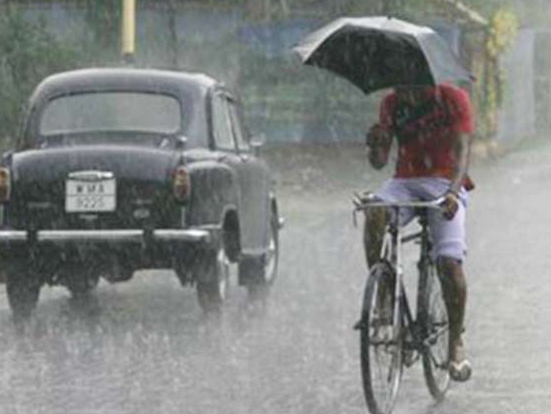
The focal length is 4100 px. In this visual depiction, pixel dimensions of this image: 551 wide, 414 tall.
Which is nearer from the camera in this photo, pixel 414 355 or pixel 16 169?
pixel 414 355

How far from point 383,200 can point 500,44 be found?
56.2m

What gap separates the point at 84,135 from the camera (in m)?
28.8

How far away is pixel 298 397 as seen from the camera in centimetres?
2076

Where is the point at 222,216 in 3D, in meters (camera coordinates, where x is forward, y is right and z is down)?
(28.66, -0.37, 0.07)

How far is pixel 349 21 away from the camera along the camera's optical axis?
20296mm

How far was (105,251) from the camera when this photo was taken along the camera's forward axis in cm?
2761

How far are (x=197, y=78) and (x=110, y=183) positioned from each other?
8.29 ft

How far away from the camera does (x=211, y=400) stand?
20.6 meters

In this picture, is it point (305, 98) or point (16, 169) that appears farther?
point (305, 98)

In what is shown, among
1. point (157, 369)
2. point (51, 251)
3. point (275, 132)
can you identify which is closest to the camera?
point (157, 369)

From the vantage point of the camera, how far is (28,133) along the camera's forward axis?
95.1 ft

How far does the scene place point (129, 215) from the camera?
27.6 meters

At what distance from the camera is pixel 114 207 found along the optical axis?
27630mm

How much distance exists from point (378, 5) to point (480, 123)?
285cm

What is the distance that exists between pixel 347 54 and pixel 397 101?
83 centimetres

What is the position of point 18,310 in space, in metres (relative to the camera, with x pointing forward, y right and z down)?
(28.54, -1.79, 0.72)

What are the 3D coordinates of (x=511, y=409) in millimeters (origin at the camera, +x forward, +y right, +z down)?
(20057, 1155, 989)

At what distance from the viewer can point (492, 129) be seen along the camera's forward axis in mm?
74422

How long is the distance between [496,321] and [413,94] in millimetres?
7748

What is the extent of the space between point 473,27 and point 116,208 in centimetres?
4737

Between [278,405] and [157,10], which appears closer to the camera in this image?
[278,405]

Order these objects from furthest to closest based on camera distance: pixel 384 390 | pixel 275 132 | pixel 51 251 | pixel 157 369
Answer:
pixel 275 132
pixel 51 251
pixel 157 369
pixel 384 390
